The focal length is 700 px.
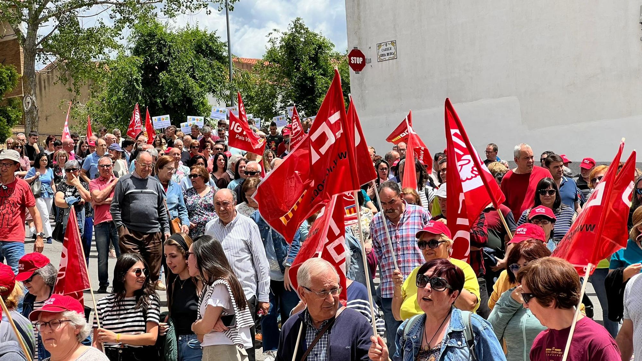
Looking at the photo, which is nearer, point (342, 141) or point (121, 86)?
point (342, 141)

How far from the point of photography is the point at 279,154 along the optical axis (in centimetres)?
1842

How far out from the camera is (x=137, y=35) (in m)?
32.3

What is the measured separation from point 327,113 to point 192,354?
7.30 feet

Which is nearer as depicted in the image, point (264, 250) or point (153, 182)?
point (264, 250)

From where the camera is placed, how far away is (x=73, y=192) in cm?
1124

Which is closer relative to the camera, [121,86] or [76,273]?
[76,273]

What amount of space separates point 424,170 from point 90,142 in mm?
10131

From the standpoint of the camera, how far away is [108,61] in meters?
26.6

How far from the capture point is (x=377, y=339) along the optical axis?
3.87 m

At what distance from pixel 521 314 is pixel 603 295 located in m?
2.54

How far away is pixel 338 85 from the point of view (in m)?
5.36

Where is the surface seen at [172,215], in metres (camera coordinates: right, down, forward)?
(-2.01, 0.47, 9.54)

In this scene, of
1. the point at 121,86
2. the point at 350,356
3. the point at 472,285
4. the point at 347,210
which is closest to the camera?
the point at 350,356

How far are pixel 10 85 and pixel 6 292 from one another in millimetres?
37314

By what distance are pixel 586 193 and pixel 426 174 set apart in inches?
96.7

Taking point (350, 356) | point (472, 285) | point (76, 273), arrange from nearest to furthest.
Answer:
point (350, 356) < point (472, 285) < point (76, 273)

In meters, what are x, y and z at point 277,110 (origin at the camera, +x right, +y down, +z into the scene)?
(-2.29, -3.68, 36.91)

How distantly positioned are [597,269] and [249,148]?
7.17 meters

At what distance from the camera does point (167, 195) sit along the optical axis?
9453 mm

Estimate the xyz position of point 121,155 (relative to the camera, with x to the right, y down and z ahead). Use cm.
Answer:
(-403, -50, 1417)

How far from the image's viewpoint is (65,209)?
36.7ft

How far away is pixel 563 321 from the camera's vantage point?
343cm
